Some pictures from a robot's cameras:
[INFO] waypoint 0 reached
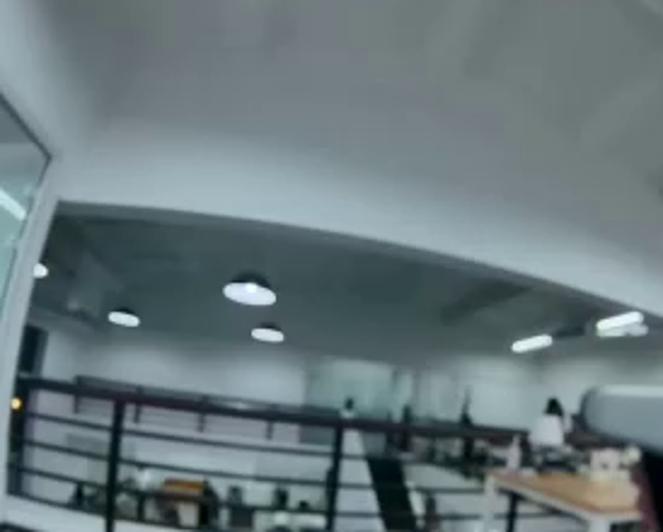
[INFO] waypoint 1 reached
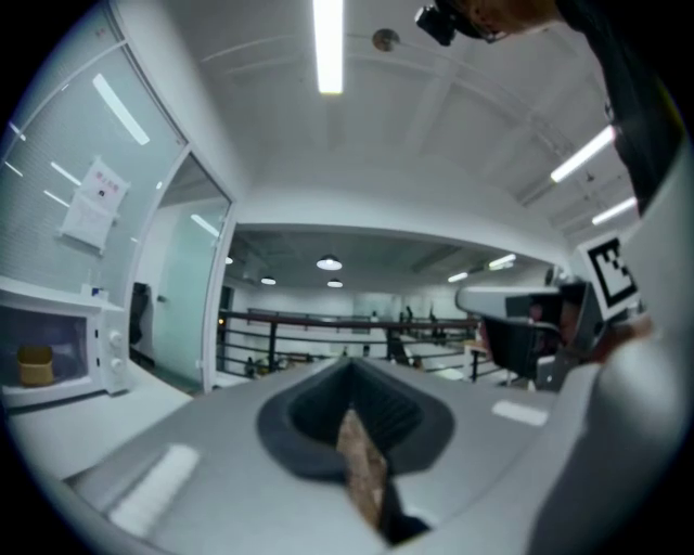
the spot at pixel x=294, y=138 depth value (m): 2.01
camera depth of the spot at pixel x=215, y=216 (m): 1.58
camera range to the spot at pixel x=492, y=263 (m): 4.76
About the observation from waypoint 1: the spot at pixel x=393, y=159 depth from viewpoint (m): 2.28
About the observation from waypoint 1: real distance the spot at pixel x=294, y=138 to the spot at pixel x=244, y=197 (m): 1.22
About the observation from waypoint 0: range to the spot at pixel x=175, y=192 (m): 2.33
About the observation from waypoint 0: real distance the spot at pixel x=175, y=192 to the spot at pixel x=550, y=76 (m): 3.00
